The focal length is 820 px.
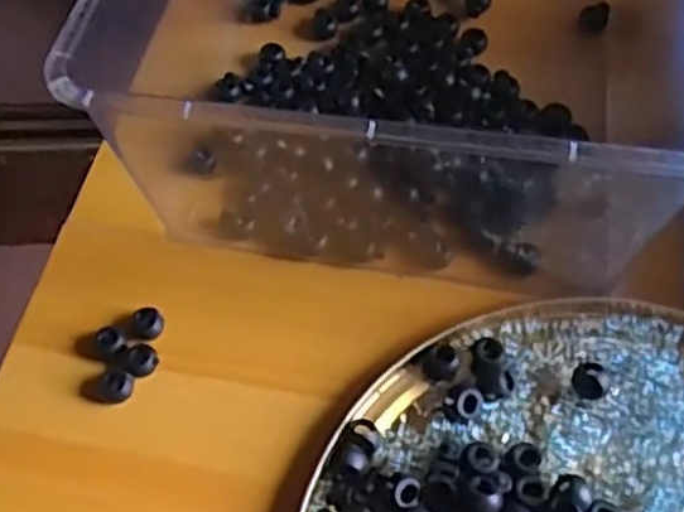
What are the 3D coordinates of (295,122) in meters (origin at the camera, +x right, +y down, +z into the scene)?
(-0.019, -0.054, 0.330)

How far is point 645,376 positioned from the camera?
417 millimetres

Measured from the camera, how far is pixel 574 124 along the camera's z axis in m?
0.503

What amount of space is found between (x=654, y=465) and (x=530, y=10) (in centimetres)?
30.9

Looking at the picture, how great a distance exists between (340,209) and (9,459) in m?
0.219

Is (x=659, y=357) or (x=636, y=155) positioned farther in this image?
(x=659, y=357)

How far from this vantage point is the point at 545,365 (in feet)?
1.401

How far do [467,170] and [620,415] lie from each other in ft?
0.511

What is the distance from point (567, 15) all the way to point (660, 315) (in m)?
0.224

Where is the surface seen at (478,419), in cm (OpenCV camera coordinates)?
(6.6, 7.9, 41.0)

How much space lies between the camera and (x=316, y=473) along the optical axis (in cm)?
38.6

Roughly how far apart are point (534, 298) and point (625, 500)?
10.9 centimetres

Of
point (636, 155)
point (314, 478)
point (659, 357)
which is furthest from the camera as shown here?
point (659, 357)

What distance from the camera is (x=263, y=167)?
0.485 metres

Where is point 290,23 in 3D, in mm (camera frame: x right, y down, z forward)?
(-36, -164, 571)

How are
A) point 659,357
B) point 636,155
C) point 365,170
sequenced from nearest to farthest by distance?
point 636,155 → point 659,357 → point 365,170

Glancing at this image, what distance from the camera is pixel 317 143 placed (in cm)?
48.7

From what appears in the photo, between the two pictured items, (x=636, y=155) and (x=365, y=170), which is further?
(x=365, y=170)

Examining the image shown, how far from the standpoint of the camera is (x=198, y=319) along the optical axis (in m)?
0.456

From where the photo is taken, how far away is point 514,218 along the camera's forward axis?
1.520ft

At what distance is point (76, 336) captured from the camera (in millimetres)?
441

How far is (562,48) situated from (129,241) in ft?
0.999
